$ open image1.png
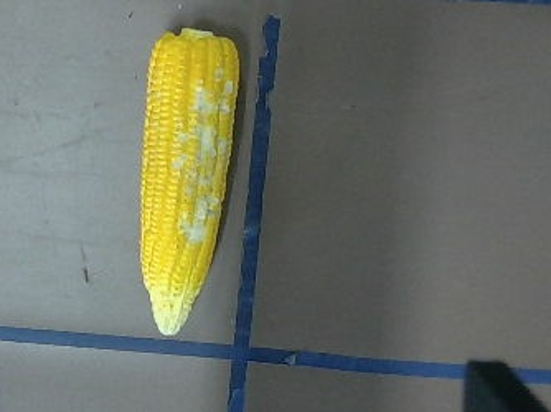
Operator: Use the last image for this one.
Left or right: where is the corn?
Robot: left
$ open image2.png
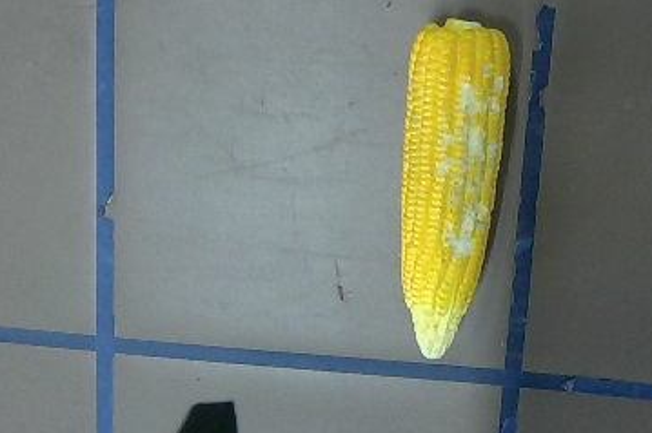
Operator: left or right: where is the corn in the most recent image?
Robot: right
